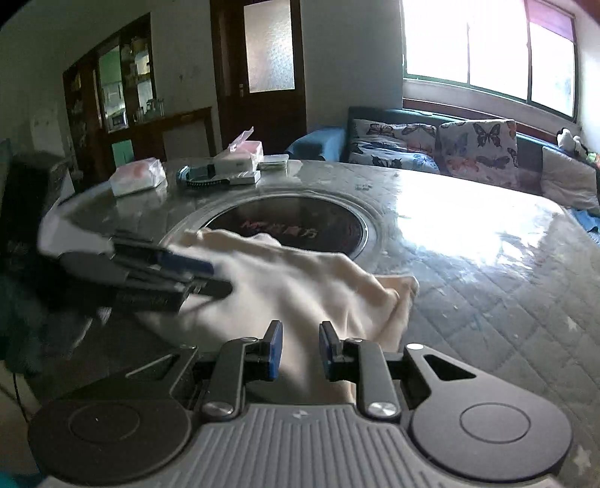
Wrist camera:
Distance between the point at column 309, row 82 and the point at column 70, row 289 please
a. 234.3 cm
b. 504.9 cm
a
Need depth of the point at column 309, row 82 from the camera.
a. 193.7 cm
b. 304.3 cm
a
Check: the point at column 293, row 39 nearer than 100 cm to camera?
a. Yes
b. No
b
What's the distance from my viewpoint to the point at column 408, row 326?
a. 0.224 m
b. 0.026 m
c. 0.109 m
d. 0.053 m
a
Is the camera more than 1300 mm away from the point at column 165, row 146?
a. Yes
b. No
a
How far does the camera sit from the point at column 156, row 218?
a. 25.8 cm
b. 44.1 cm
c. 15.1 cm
b
